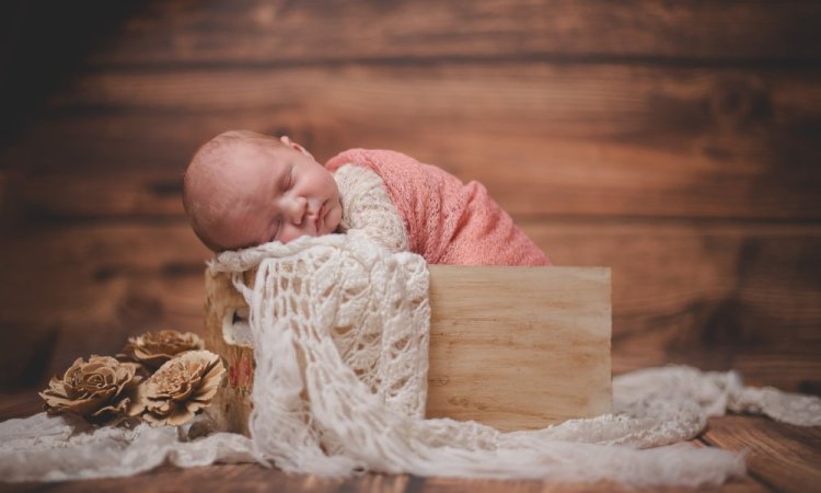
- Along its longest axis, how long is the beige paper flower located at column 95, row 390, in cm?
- 7.9cm
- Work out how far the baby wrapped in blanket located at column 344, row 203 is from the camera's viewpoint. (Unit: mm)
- 902mm
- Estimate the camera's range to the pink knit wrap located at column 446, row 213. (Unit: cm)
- 94.7cm
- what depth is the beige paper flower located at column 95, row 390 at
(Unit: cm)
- 84.0cm
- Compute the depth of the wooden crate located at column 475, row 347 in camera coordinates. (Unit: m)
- 0.837m
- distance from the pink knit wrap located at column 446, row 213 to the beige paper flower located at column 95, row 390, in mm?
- 317mm
